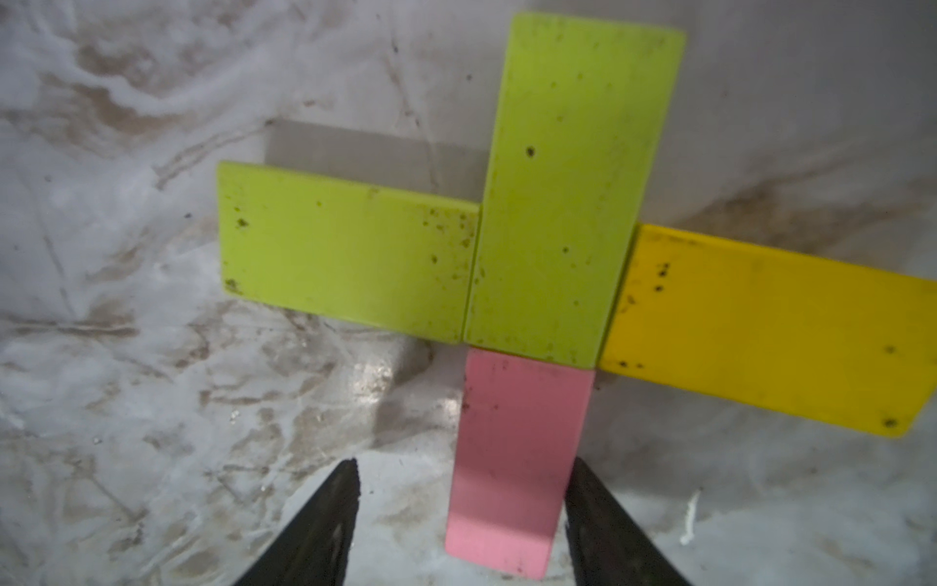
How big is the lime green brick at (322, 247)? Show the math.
Actual size: about 5.8 cm
Edge pixels: (219, 230), (469, 273)
Apparent size = sqrt((469 - 219)^2 + (273 - 230)^2) = 254 px
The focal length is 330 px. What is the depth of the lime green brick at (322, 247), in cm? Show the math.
Distance from the camera = focal length * actual size / apparent size = 330 * 5.8 / 254 = 7.5 cm
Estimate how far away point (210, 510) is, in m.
0.125
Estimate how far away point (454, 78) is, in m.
0.073
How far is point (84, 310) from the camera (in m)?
0.109
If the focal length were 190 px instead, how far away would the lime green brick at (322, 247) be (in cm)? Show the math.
Distance from the camera = focal length * actual size / apparent size = 190 * 5.8 / 254 = 4.3 cm
